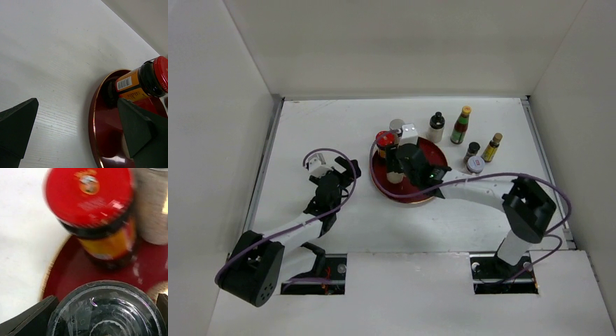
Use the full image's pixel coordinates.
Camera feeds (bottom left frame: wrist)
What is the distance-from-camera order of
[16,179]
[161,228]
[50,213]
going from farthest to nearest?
[16,179]
[50,213]
[161,228]

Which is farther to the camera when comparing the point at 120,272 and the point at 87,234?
the point at 120,272

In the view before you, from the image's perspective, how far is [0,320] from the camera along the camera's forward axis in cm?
30.7

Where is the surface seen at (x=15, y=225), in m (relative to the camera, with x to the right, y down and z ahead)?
(-0.094, -0.036, 0.350)

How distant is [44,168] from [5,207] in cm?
8.1

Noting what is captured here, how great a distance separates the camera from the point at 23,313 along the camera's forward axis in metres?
0.12

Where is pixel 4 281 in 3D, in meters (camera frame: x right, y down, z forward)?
(-0.103, 0.039, 0.324)

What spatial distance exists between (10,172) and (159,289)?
0.28 meters

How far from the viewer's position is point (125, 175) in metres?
0.17

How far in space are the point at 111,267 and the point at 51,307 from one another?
148 millimetres

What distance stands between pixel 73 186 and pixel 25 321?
108 millimetres

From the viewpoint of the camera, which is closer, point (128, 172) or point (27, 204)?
point (128, 172)

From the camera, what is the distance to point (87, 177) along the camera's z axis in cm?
17.7

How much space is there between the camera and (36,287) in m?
0.31

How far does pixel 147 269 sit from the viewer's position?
278 millimetres

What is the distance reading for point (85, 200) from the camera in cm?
17.2

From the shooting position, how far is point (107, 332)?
0.383 ft
